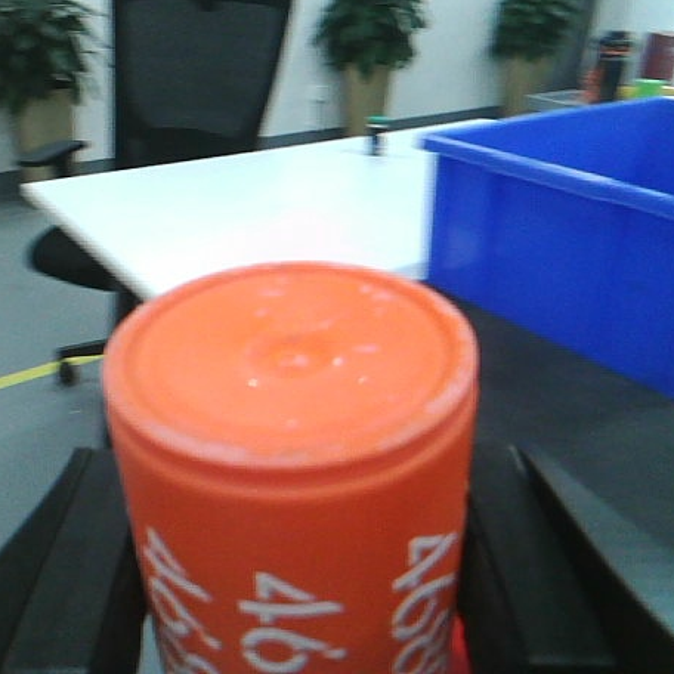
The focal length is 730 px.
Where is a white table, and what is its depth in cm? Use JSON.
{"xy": [250, 209], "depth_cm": 144.0}
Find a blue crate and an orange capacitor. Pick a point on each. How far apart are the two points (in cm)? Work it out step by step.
Blue crate: pixel (587, 246), depth ≈ 64.3 cm
Orange capacitor: pixel (290, 467), depth ≈ 7.1 cm
Difference in the image plane ≈ 26.6 cm
Depth difference = 64.3 − 7.1 = 57.2 cm
Straight-line distance = √(difference in the image plane² + depth difference²) = √(26.6² + 57.2²) = 63.1 cm
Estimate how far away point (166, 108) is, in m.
2.137
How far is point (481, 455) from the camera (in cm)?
10.3
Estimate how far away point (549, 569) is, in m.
0.086
